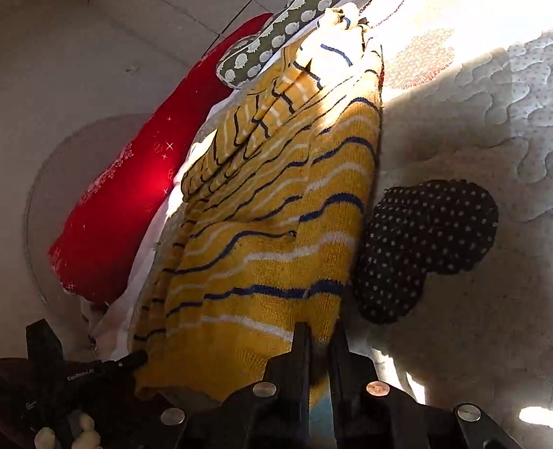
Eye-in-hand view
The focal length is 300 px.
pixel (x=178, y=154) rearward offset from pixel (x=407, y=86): 26.2 inches
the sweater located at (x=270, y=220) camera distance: 8.8 inches
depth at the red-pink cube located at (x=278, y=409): not in this picture
